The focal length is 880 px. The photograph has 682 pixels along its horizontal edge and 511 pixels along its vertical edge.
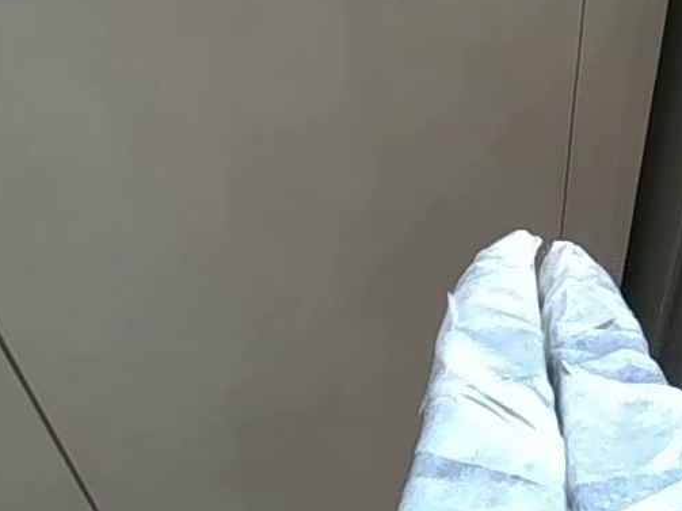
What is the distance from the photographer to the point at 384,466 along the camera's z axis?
0.903m

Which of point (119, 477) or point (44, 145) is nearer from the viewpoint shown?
point (44, 145)

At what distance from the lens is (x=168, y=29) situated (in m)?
0.551

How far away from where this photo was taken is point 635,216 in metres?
0.809

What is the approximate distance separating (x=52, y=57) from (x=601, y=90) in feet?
1.240

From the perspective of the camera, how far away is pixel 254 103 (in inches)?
23.47

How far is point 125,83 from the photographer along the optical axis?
1.857 ft

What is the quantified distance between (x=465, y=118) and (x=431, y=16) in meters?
0.087

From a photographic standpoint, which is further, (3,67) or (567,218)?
(567,218)

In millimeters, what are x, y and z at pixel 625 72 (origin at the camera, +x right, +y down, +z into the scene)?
(214, -138, 658)

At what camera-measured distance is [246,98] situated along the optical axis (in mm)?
593

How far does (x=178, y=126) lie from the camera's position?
0.594m

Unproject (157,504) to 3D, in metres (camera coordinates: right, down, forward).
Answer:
(-0.171, 0.236, 0.854)

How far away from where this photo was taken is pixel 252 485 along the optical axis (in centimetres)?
87.1

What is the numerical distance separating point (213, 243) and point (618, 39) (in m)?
0.328

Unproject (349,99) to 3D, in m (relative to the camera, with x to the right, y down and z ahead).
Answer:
(0.007, -0.104, 0.613)

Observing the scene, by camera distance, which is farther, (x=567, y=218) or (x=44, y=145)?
(x=567, y=218)

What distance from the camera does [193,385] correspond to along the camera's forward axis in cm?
75.6

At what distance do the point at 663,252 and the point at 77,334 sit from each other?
489 millimetres

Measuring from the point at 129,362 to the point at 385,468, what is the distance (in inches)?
12.26

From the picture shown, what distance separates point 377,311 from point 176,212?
200 millimetres
